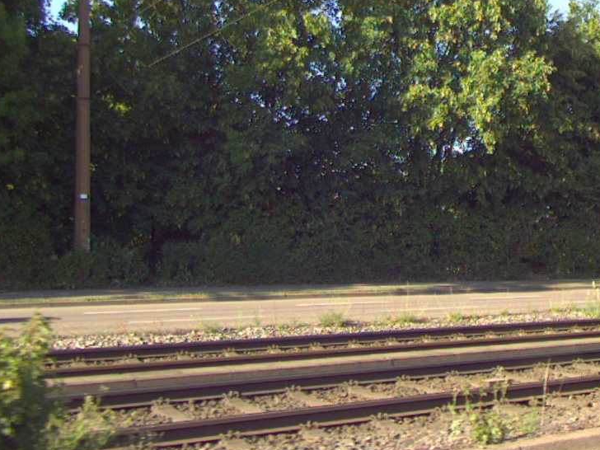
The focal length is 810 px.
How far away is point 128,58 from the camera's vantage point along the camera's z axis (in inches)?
1292

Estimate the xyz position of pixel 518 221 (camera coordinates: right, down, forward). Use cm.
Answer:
(970, -14, 3551)

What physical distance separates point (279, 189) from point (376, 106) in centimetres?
574

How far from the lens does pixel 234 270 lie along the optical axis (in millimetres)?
28309

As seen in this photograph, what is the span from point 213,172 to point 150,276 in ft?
13.7

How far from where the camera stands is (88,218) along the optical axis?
97.8 feet

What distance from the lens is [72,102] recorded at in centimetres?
2788

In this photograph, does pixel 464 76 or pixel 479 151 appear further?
pixel 479 151

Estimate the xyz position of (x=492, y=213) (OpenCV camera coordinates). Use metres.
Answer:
(8.40, -0.50, 34.97)

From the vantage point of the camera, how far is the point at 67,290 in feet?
74.9

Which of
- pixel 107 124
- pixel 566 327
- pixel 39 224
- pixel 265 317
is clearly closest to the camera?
pixel 566 327

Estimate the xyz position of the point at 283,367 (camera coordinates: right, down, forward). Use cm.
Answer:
(-17, 146, 863)

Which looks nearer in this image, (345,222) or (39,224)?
(39,224)

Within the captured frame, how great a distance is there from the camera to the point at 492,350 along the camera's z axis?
32.8 feet

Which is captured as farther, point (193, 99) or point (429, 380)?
point (193, 99)

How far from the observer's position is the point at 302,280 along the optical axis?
2757 cm

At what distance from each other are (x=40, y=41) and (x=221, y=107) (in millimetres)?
6943

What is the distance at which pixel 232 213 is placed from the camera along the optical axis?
94.5ft

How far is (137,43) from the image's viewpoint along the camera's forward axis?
30.2 meters

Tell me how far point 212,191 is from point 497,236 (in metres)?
12.9

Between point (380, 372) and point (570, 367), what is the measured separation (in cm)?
242

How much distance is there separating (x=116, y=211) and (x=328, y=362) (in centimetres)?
2198

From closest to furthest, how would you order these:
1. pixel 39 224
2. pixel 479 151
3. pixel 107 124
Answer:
pixel 39 224 < pixel 107 124 < pixel 479 151
